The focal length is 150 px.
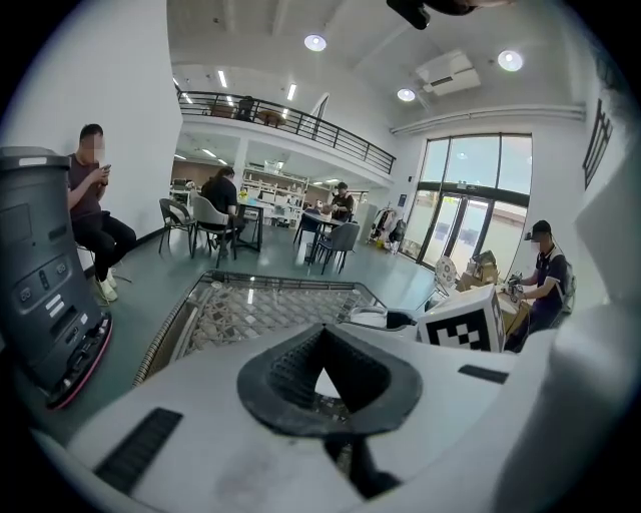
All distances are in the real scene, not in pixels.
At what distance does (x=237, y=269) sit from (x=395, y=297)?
2063mm

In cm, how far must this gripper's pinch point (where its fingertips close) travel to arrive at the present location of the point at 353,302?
43.6

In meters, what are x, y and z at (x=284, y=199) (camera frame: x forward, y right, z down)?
(4.167, -1.017, -1.528)

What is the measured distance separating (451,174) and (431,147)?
52.68 inches

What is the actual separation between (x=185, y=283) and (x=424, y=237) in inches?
214.04

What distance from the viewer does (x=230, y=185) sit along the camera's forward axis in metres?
1.41

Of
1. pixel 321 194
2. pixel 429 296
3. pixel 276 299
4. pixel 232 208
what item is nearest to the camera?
pixel 276 299

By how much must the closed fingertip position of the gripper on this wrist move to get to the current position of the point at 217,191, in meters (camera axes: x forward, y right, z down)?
(1.214, -1.062, -0.682)

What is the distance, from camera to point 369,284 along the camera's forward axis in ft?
7.04

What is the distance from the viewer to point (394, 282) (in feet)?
8.08

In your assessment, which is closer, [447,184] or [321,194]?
[447,184]

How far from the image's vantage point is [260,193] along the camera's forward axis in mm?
3798

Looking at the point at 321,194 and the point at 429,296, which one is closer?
the point at 429,296

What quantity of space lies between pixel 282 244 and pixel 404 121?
6.17m

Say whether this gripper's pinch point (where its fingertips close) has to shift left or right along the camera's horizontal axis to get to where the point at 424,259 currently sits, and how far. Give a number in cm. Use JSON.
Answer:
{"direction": "right", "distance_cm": 318.6}

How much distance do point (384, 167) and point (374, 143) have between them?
37.29 inches

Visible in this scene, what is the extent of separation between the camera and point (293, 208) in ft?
14.66

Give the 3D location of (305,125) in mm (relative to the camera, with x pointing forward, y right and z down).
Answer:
(3605, -413, -3674)

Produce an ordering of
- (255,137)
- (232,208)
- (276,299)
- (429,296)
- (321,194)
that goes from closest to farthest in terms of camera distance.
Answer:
(276,299), (232,208), (429,296), (255,137), (321,194)

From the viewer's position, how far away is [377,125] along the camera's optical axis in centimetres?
428.2

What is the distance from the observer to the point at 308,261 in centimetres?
225.9

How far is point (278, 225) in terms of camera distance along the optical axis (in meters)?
4.43

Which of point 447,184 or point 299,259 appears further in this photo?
point 447,184

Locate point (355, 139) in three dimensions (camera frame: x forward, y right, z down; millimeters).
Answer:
(4262, 1148, -3745)

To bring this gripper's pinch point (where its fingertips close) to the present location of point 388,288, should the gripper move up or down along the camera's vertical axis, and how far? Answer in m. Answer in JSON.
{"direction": "down", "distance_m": 0.487}

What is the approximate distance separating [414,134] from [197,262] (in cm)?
690.9

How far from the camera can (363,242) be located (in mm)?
5257
